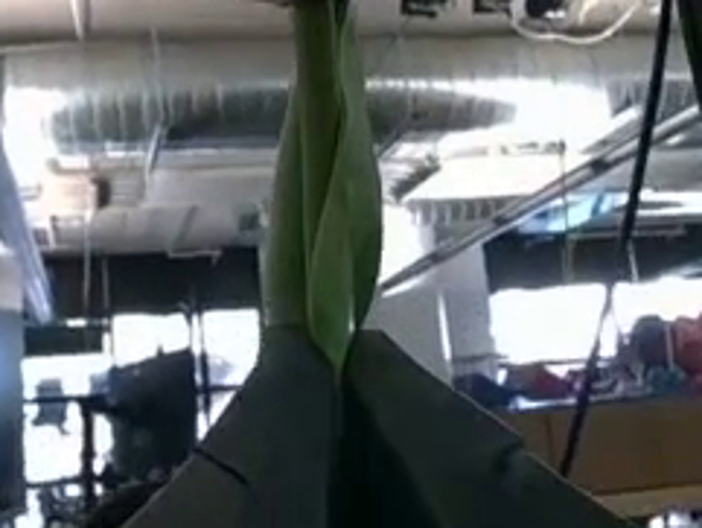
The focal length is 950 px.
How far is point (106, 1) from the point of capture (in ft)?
11.465

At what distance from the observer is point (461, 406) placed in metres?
0.086

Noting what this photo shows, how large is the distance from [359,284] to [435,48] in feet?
13.373

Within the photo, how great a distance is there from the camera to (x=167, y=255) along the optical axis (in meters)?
4.946

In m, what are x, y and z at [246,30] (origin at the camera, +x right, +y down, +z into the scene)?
(-0.439, -0.960, 3.827)

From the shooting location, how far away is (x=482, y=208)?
5.079m

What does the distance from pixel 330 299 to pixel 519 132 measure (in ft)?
13.949

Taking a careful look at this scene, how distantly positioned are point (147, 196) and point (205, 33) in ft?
3.080

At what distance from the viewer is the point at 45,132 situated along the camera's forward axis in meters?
3.699

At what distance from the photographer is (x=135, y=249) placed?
489.7 cm

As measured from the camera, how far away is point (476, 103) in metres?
4.087

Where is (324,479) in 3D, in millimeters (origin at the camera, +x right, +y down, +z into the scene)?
(-2, 16, 73)

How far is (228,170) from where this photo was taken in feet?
13.944

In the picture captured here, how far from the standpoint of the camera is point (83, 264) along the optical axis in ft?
15.852

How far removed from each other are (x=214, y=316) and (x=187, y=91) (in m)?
1.508

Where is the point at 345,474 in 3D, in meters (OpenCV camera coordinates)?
(-0.001, 0.020, 0.089)

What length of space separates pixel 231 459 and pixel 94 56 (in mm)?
3807
